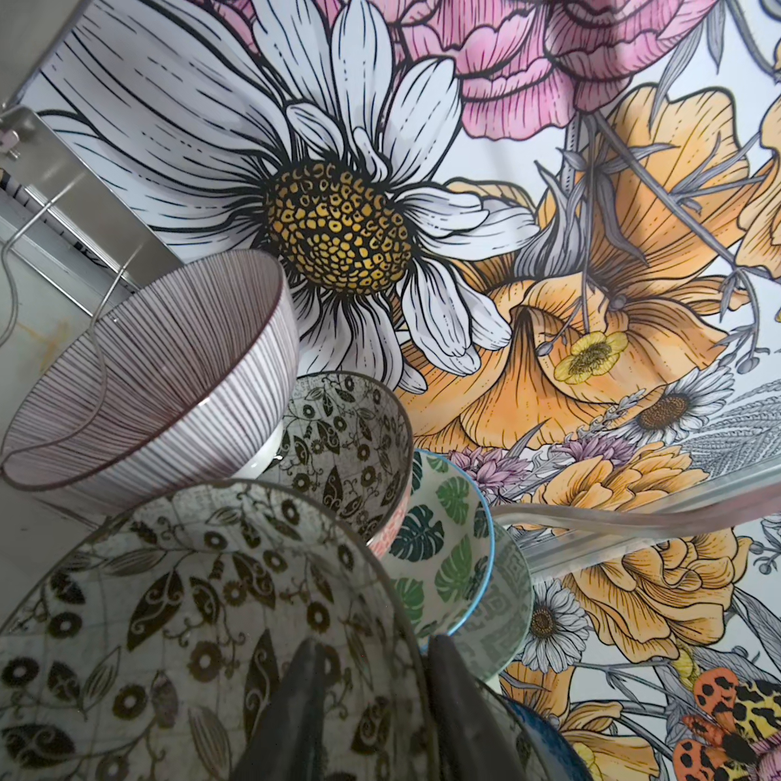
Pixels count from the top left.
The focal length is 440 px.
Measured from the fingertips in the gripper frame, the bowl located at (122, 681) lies 7.0cm to the left, 3.2cm down and 1.8cm forward.
